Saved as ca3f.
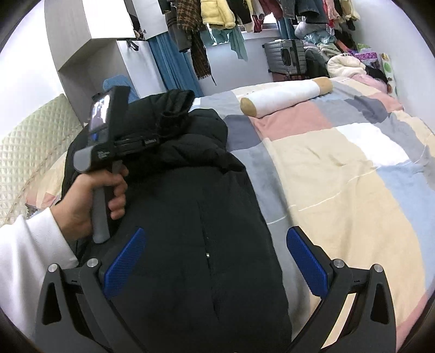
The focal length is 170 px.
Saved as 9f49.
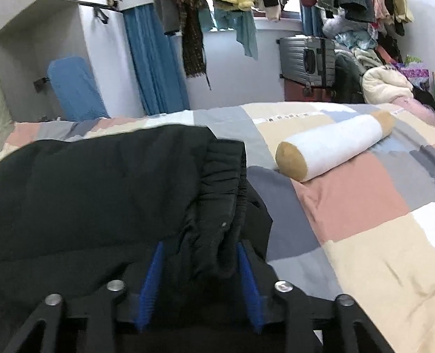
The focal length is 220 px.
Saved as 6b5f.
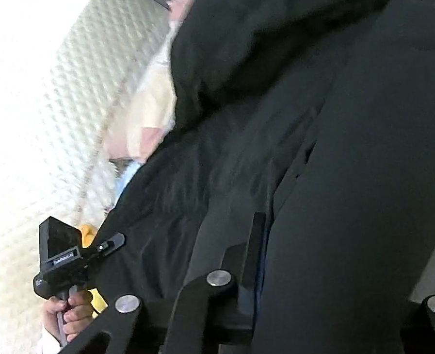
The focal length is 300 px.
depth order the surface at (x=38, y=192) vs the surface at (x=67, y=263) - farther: surface at (x=38, y=192)
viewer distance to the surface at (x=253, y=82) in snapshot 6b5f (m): 0.371
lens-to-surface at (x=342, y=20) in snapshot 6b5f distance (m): 0.256
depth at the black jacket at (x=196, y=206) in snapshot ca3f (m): 0.233
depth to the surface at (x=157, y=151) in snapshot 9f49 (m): 0.176
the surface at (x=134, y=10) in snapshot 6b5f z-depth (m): 1.220
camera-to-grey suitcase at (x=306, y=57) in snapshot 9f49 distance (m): 1.350
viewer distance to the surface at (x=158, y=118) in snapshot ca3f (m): 0.280
